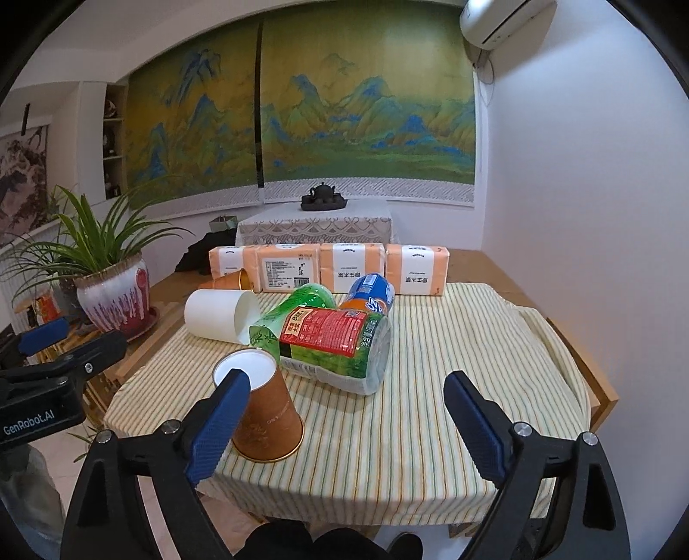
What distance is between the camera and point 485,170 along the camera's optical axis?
1503mm

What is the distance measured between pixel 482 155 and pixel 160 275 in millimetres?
2954

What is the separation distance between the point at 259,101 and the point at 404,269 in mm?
1799

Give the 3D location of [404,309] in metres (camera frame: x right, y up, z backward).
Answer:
(0.097, -0.018, -0.434)

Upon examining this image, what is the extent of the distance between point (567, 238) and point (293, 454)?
1.17 metres

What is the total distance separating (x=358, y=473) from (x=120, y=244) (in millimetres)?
491

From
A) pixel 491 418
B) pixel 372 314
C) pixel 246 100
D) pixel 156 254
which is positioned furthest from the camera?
pixel 156 254

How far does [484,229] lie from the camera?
1680 mm

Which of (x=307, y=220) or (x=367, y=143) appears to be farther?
(x=367, y=143)

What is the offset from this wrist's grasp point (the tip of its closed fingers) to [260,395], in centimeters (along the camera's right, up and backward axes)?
(-6.2, -3.3, -4.5)

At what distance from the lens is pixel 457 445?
0.20 m

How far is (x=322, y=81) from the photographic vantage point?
1.34 meters

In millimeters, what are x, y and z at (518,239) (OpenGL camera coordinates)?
(950, 323, -1213)

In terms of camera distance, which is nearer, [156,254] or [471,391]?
[471,391]

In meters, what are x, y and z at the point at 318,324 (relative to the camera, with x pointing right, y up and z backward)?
(-0.027, -0.025, -0.255)

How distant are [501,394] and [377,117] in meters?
1.76

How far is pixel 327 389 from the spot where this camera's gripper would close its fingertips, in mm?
164

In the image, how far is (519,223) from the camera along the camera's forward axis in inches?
46.19

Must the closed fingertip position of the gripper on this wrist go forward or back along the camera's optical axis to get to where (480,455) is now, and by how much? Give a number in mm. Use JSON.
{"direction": "back", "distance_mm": 60}

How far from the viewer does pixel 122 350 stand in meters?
0.12

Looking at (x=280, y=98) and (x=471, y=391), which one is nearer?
(x=471, y=391)

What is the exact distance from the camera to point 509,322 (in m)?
0.38

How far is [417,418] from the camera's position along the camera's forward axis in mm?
238

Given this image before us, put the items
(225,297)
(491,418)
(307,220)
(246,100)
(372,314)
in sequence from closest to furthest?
(491,418) → (372,314) → (225,297) → (307,220) → (246,100)

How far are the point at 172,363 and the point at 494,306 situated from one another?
0.53 m

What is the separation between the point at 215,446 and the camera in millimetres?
74

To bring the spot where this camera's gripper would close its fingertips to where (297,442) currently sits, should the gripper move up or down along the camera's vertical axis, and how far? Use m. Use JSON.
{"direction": "down", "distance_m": 0.093}
